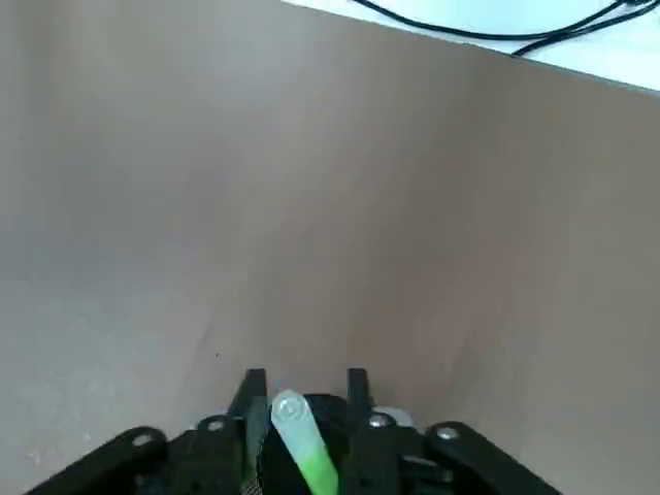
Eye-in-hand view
> From where this photo was taken, how far away is the black pen holder near [282, 466] in mm? Digits only.
244
> How far away does point [566, 158] sit from the point where this was shot in mm? Digits only.
299
> Say the depth of point [472, 318]. Give it in mm. Digits only.
275
> Quick check: how far is point [472, 318] from the black pen holder near [282, 466] in mm? Digits only.
157
> is the camera less than 220 mm away from point [143, 70]
no
